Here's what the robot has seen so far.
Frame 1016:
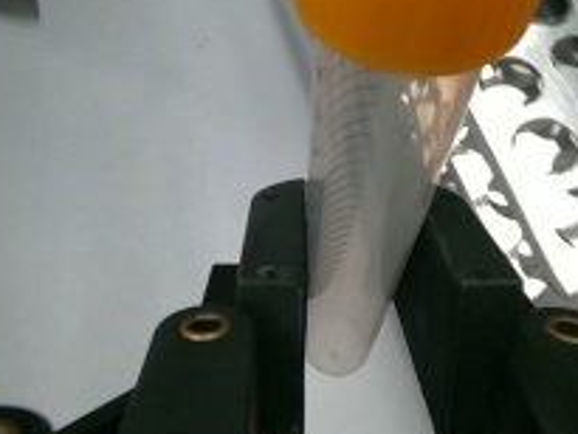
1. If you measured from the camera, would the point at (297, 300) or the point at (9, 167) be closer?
The nearer one is the point at (297, 300).
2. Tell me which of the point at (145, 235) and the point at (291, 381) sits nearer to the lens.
Closer: the point at (291, 381)
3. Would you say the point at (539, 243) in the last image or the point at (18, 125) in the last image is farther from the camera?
The point at (18, 125) in the last image, it's more distant.
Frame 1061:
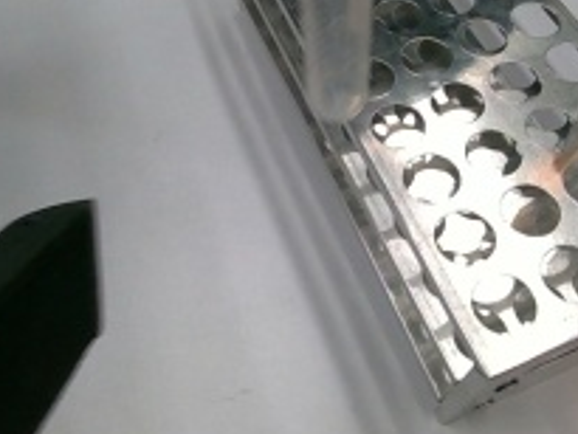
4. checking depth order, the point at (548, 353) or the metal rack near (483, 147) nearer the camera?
The point at (548, 353), by the look of it.
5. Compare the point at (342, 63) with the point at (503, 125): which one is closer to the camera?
The point at (342, 63) is the nearer one.
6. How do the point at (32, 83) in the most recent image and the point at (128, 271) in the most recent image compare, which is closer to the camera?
The point at (128, 271) in the most recent image, by the look of it.
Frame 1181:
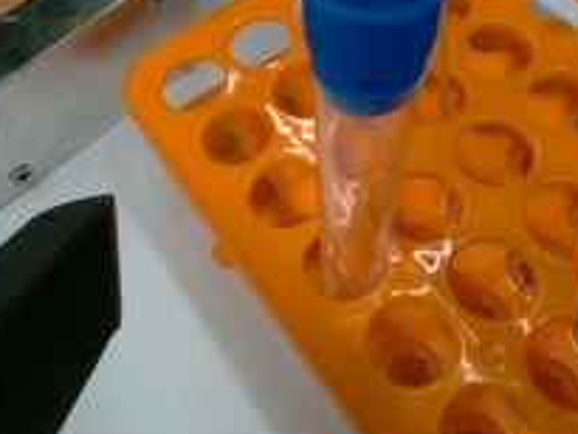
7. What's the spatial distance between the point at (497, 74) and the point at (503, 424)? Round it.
Somewhere around 9 cm.
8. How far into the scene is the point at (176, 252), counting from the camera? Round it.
The depth is 20 cm.
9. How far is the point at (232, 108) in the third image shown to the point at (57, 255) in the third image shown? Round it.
Around 9 cm.
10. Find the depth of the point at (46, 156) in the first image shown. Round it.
Roughly 26 cm from the viewpoint.
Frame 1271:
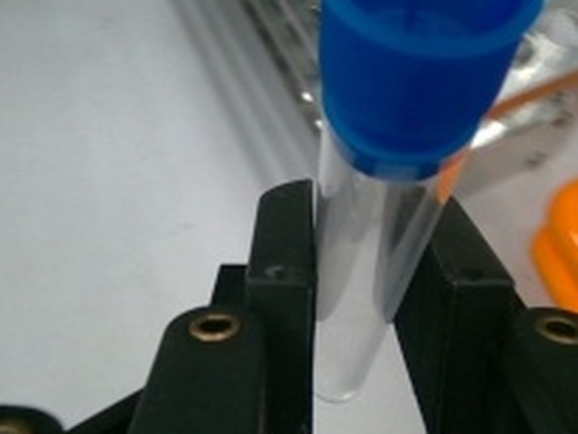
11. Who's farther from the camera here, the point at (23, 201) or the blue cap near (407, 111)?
Probably the point at (23, 201).
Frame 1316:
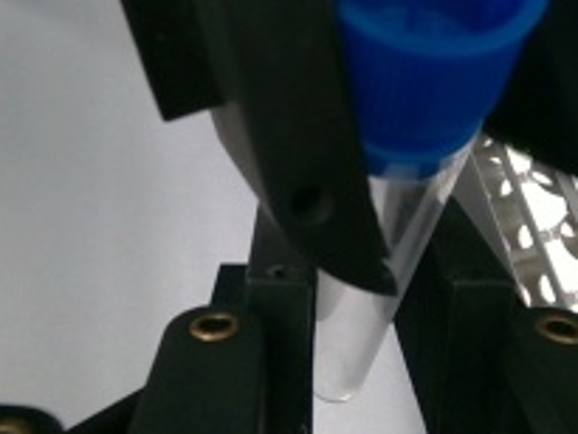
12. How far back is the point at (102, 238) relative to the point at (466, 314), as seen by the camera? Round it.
Just about 17 cm.
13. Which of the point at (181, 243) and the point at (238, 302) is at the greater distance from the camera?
The point at (181, 243), by depth.
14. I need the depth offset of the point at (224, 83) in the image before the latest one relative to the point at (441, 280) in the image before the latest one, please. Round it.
About 23 cm.
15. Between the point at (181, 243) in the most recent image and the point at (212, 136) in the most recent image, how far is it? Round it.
Around 5 cm.
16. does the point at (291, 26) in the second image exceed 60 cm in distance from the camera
No
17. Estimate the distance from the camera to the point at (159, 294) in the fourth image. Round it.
26 cm, roughly.
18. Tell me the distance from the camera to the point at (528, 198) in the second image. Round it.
Approximately 20 cm.
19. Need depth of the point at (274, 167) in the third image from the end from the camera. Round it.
Roughly 15 cm from the viewpoint.
